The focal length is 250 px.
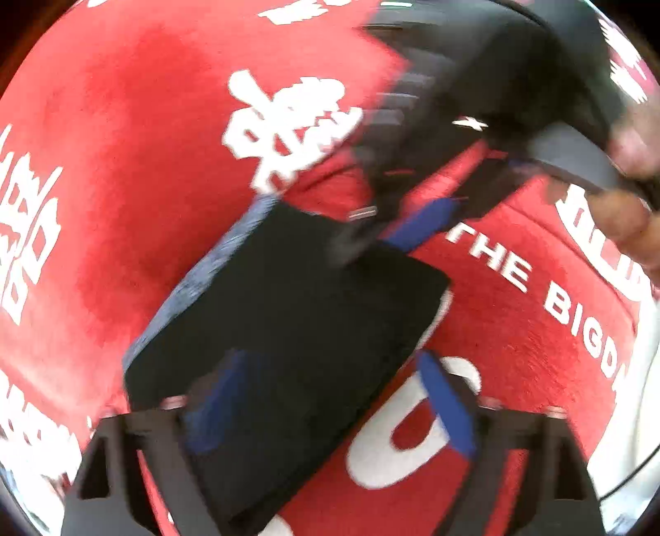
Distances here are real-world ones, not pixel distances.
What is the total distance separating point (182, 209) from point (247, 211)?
0.079 metres

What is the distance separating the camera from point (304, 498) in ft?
0.469

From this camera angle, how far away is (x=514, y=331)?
6.83 inches

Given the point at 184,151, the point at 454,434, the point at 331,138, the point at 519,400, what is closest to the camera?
the point at 454,434

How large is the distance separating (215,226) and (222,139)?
3.89 inches

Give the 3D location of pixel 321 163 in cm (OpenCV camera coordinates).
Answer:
(-1.1, -15.5, 31.4)

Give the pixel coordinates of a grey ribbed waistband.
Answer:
(200, 275)

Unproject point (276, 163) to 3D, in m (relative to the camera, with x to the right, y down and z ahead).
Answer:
(-0.065, -0.139, 0.278)

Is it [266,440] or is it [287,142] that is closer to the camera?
[266,440]

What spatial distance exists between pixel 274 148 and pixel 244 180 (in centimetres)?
5.4

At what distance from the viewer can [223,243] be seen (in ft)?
0.892

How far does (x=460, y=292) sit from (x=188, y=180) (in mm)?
289

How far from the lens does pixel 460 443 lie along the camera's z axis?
2.52 inches

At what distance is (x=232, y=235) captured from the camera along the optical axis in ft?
0.898

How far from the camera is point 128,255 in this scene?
22.0 cm

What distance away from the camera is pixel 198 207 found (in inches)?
9.53

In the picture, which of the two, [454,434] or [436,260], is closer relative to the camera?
[454,434]

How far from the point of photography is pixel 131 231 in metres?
0.210
